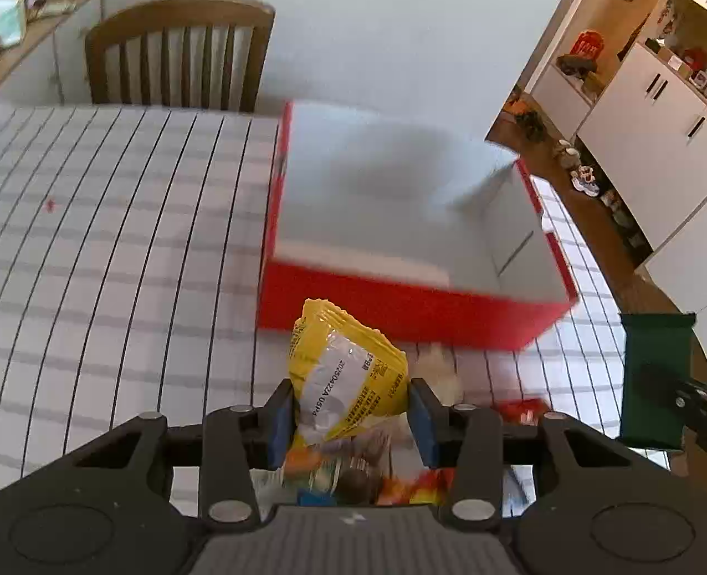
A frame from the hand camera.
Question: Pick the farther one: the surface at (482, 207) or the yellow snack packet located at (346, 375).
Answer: surface at (482, 207)

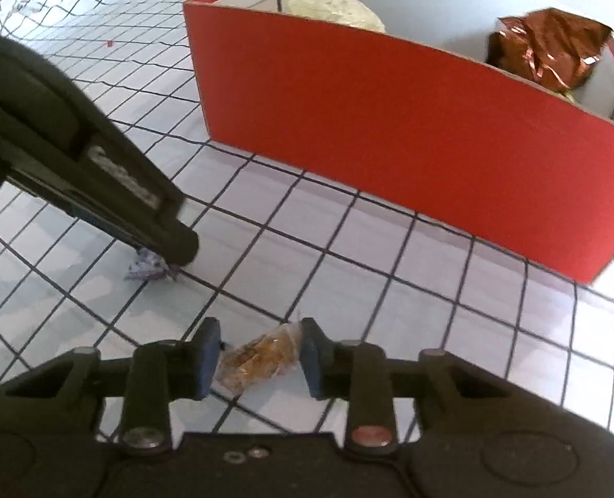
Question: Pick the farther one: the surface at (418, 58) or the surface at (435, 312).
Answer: surface at (435, 312)

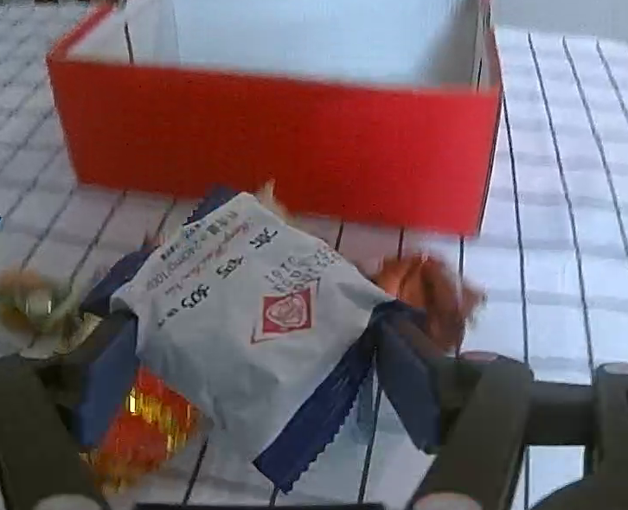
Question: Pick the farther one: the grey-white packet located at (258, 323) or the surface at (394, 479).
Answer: surface at (394, 479)

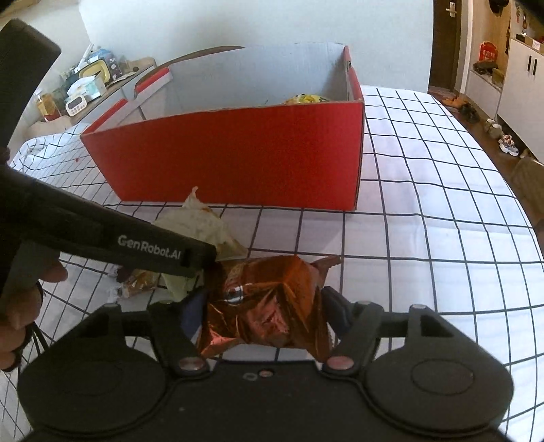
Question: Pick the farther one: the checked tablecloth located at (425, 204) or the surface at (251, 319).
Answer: checked tablecloth located at (425, 204)

